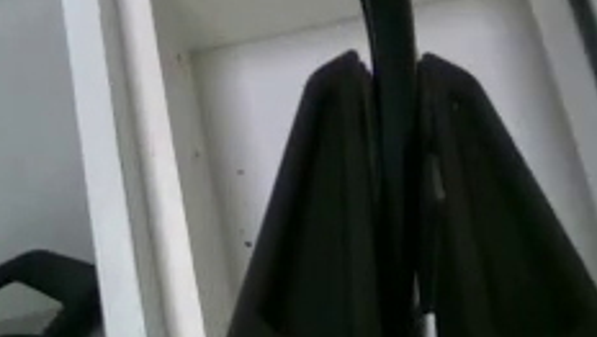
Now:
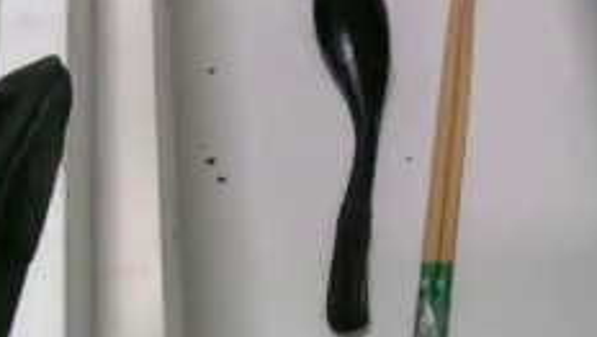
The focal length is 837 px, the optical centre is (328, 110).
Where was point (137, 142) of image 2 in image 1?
[191, 305]
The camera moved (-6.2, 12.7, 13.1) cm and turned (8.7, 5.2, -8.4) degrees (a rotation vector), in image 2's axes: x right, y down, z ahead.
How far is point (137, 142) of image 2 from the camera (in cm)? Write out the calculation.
Match in image 1: (191, 305)
Lens distortion: small
Without the rotation = (191, 305) rotated by (-8.7, -5.2, 8.4) degrees = (64, 420)
Parallax in y = 420 − 142 = 278 px
Pixels from centre = 420 − 110 = 310 px
Depth = (focal length × move down − pixels from centre × move ahead) / parallax = (837 × 12.7 − 310 × 13.1) / 278 = (10629.9 − 4061) / 278 = 6568.9 / 278 = 23.6 cm
